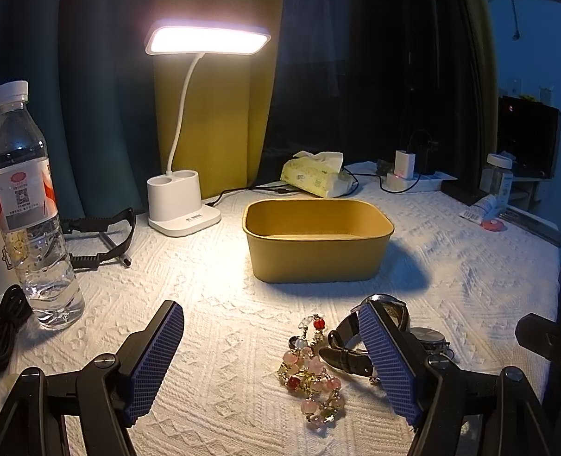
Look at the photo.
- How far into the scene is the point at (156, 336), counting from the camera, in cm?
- 8.4cm.
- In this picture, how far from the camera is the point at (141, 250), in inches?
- 13.8in.
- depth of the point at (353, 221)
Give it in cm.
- 37.9cm.
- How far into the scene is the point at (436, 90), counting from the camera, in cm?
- 94.7cm.
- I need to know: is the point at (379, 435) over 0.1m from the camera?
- Yes.
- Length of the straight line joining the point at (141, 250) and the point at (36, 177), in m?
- 0.205m.
